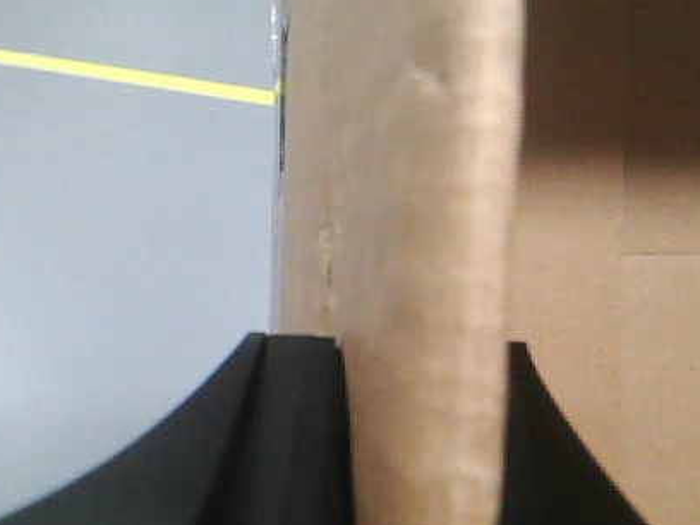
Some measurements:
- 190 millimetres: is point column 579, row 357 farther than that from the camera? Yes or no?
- yes
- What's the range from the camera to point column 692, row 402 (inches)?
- The camera is 13.5 inches from point column 692, row 402.
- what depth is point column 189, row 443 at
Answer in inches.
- That's 3.4 inches.
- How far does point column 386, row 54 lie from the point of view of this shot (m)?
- Depth: 0.103 metres.
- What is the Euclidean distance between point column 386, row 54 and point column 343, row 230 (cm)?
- approx 2.9 centimetres
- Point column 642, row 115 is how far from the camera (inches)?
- Looks like 13.4 inches.
